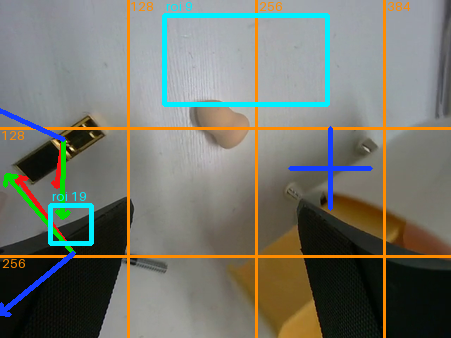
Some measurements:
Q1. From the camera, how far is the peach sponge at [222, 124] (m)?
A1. 0.286 m.

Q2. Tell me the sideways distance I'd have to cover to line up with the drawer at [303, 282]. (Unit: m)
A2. 0.059 m to the right.

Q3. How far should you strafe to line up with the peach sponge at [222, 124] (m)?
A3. 0.002 m to the right.

